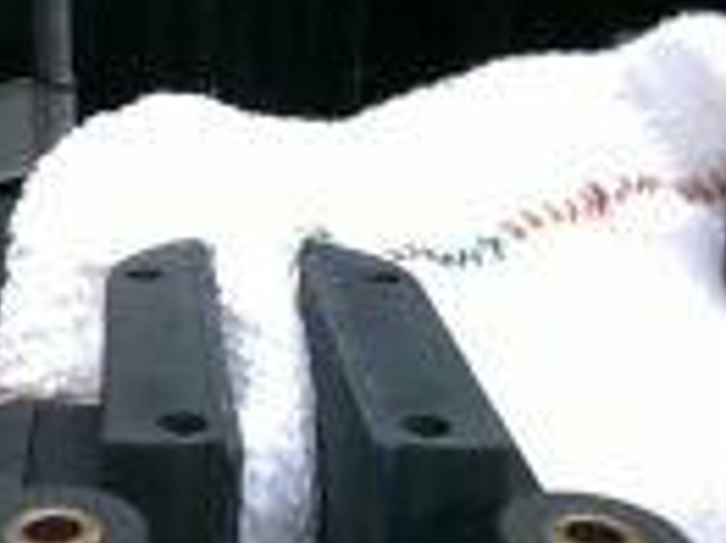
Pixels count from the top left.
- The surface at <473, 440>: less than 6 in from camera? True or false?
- true
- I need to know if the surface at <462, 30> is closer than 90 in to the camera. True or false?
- true
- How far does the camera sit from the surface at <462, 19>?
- ~59.3 in
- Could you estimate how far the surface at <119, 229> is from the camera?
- ~4.0 in
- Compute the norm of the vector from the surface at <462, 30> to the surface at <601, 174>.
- ~54.6 in
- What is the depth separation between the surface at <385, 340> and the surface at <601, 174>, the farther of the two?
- ~2.5 in
